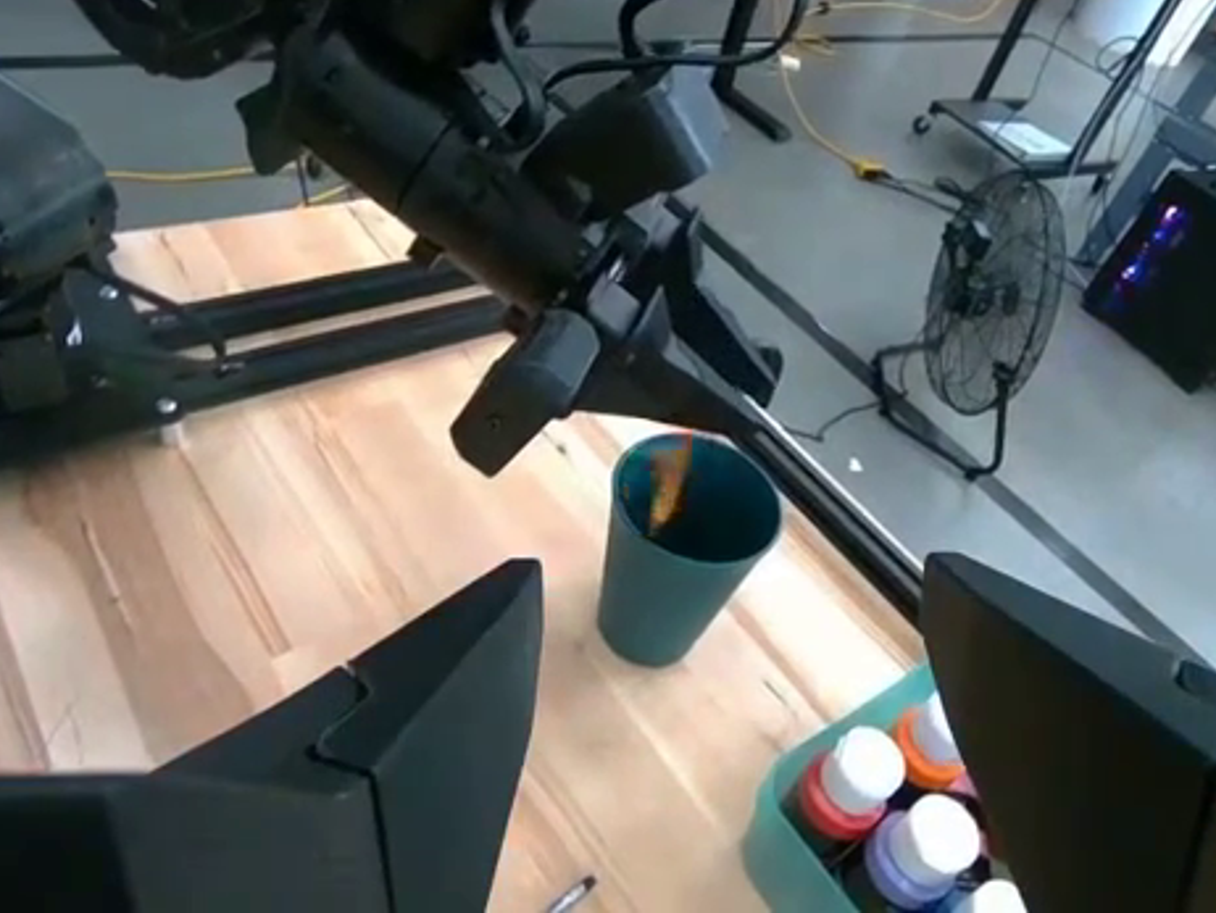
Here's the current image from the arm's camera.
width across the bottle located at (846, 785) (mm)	32
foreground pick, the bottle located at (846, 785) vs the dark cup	bottle
